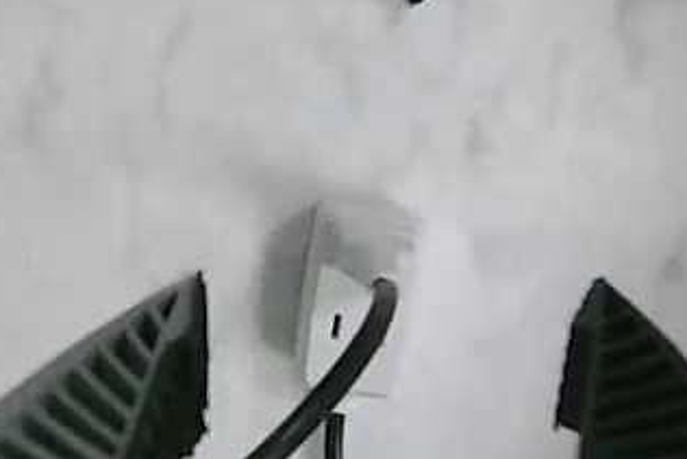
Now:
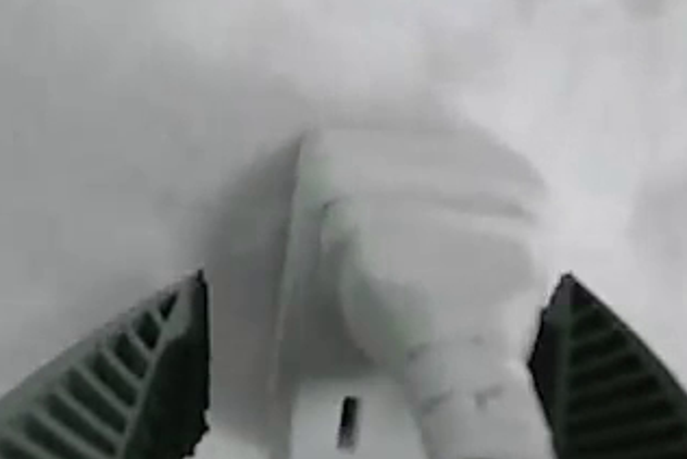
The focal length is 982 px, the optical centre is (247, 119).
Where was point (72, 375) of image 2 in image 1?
on the gripper
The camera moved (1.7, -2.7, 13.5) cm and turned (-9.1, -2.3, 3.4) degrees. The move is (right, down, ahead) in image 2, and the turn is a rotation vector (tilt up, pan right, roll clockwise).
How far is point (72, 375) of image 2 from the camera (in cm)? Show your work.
Same point in image 1: it moves with the camera, so can't triangulate
Depth ≈ 10.7 cm
